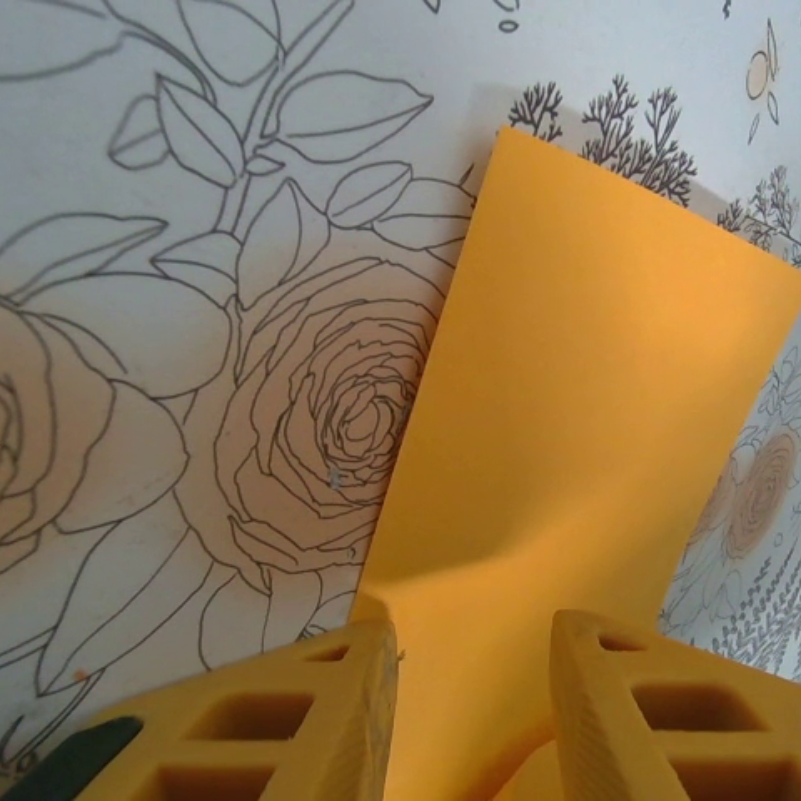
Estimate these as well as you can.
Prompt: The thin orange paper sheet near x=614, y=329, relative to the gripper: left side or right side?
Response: right

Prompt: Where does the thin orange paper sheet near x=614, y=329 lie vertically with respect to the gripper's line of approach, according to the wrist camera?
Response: up by 1.5 in

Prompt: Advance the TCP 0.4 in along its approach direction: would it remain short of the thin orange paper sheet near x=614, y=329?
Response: yes

